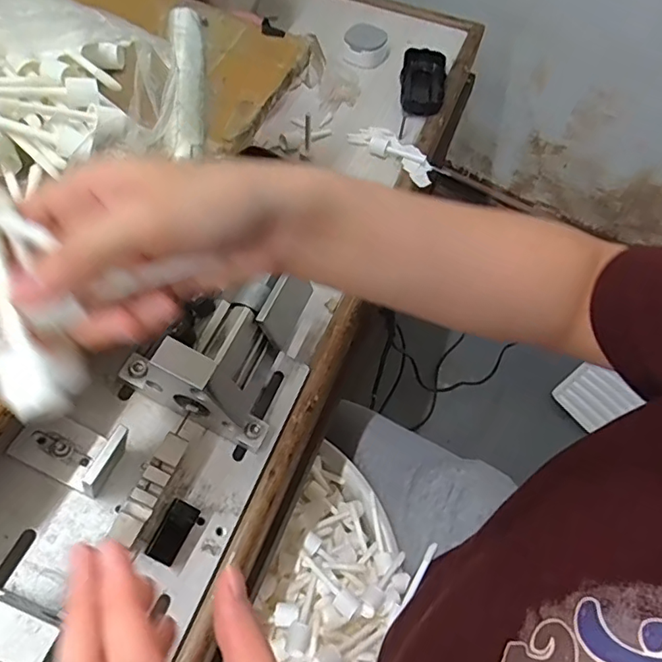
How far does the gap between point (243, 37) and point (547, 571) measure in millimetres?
443

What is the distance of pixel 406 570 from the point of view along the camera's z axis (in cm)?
52.1

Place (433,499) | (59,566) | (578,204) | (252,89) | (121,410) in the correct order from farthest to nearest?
(578,204)
(433,499)
(252,89)
(121,410)
(59,566)

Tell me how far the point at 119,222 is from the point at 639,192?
141.4 cm

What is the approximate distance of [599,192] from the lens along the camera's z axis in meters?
1.371

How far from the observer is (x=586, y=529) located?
0.250 meters

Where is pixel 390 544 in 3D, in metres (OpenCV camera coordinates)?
(0.061, 0.216, 0.539)

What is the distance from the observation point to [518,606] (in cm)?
26.5

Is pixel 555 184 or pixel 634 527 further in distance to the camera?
pixel 555 184

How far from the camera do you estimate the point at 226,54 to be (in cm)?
42.9

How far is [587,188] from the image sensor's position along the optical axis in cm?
140.5

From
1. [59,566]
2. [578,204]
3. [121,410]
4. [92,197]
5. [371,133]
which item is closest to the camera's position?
[92,197]

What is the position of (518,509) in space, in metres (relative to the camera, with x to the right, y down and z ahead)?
(0.108, 0.103, 0.310)

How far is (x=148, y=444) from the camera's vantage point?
36.0 centimetres

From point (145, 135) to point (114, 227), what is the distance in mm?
175

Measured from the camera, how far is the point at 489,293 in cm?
30.6

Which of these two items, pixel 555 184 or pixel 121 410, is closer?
pixel 121 410

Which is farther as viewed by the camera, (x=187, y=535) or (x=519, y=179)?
(x=519, y=179)

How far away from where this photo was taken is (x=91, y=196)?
20.9 centimetres

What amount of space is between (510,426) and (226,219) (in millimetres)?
731

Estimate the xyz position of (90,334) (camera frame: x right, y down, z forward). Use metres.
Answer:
(-0.097, 0.001, 0.212)

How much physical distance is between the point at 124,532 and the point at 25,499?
0.240 feet

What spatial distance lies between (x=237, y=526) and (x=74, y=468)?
0.372 ft
